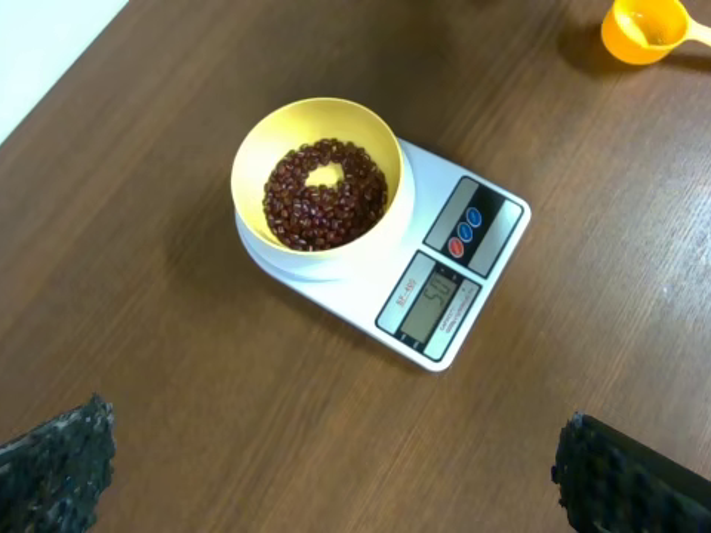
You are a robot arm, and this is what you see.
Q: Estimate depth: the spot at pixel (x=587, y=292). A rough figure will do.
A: 37 centimetres
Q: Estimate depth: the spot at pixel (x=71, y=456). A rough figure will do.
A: 8 centimetres
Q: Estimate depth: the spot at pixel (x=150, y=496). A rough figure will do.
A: 35 centimetres
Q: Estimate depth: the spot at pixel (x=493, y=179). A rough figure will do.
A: 41 centimetres
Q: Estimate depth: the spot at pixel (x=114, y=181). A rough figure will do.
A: 44 centimetres
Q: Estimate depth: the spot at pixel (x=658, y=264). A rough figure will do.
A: 37 centimetres
